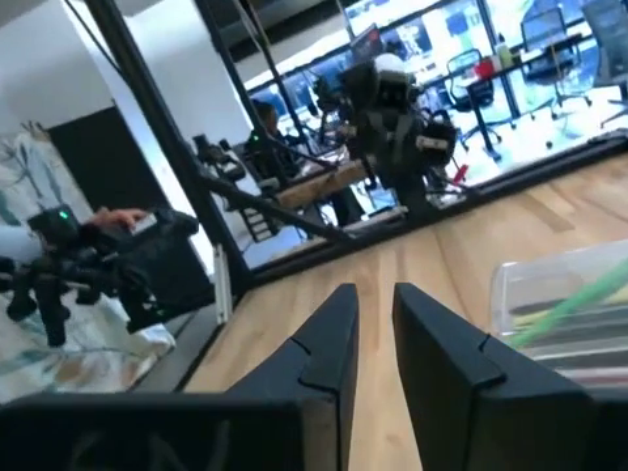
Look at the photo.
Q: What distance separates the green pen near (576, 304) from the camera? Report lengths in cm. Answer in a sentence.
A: The distance from the camera to the green pen near (576, 304) is 38.1 centimeters.
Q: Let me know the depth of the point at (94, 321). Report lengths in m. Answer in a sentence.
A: Measured from the camera, the point at (94, 321) is 2.756 meters away.
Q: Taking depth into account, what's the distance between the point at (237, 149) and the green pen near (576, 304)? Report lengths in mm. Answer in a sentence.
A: The real-world distance between the point at (237, 149) and the green pen near (576, 304) is approximately 1816 millimeters.
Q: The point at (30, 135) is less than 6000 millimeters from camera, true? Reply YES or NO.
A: YES.
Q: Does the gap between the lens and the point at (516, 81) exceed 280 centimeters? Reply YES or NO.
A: YES.
